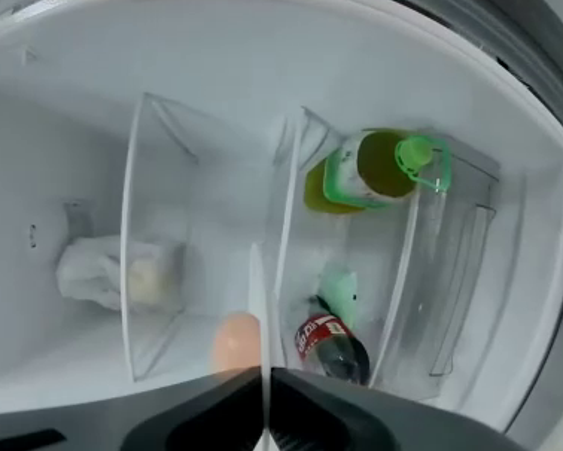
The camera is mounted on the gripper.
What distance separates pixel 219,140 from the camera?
Approx. 16.3 in.
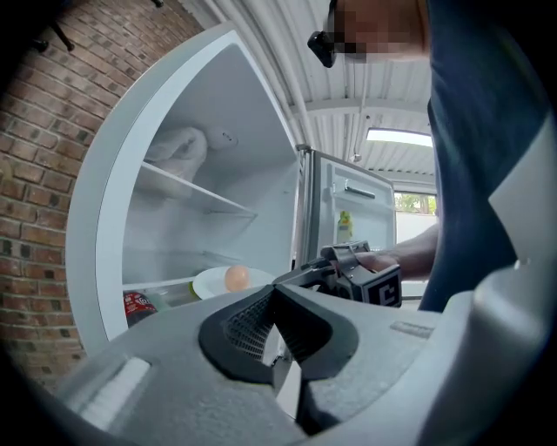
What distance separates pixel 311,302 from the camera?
Approx. 2.9 in.
